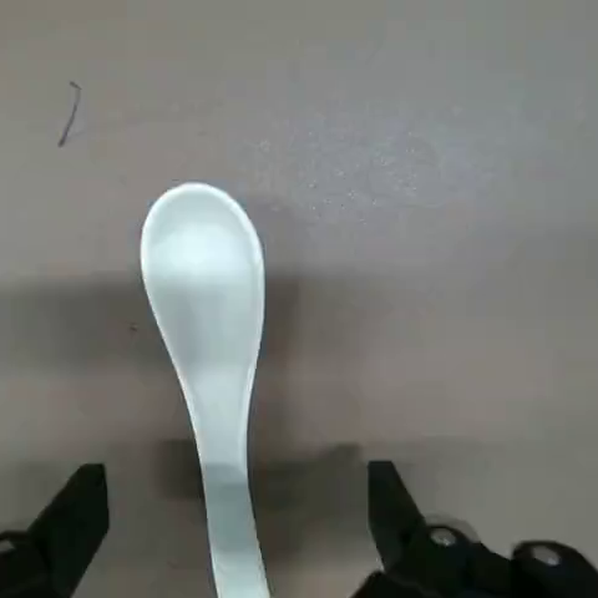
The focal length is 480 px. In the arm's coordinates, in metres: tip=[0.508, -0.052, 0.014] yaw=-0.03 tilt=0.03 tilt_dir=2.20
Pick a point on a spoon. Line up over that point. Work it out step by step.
Spoon: at (201, 258)
Spot straight below the gripper: (241, 470)
Error right in the picture ≈ -0.011 m
Error up in the picture ≈ 0.068 m
Picture right, in the arm's axes = (cos(yaw), sin(yaw)) = (cos(-0.03), sin(-0.03)) = (1.000, -0.030)
Picture up, in the arm's axes = (-sin(yaw), cos(yaw)) = (0.030, 1.000)
Move = error right × picture right + error up × picture up = -0.011 × (1.000, -0.030) + 0.068 × (0.030, 1.000) = (-0.009, 0.068) m
Goal = tip + move = (0.508, -0.052) + (-0.009, 0.068) = (0.499, 0.016) m
Distance to move = √((-0.009)² + 0.068²) = 0.069 m
Lined up to begin with (within 0.02 m)? 0.069 ≥ 0.02, so no
